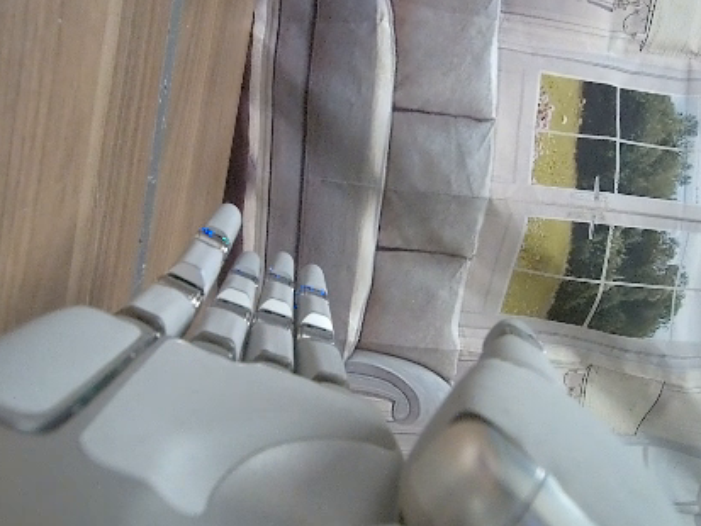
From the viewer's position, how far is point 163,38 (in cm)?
26.3

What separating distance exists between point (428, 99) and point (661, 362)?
0.52 metres

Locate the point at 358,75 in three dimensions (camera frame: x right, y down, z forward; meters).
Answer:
(0.011, -0.237, 0.528)

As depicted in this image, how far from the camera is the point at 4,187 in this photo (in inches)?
5.74

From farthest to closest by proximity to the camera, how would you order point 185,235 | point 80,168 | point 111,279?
point 185,235 > point 111,279 > point 80,168

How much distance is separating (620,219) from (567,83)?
19.7 centimetres

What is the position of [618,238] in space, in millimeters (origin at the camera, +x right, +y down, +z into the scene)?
(391, -32, 564)

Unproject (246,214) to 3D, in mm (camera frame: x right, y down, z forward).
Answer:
(-154, -65, 556)

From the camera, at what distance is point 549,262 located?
0.56 meters

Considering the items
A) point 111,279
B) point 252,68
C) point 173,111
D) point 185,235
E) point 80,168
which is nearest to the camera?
point 80,168

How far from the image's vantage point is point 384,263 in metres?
0.59

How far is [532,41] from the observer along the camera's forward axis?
0.56m

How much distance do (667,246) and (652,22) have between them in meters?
0.30

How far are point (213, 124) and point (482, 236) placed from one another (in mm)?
393

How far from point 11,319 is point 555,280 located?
61.3 cm

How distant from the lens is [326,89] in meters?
0.53

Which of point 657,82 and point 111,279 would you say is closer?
point 111,279

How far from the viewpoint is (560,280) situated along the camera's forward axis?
1.870 ft

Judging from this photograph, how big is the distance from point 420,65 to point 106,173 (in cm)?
44.5

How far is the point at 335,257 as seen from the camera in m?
0.58

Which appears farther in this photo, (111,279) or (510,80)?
(510,80)

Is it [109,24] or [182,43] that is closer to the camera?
[109,24]

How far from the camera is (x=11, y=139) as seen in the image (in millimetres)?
145
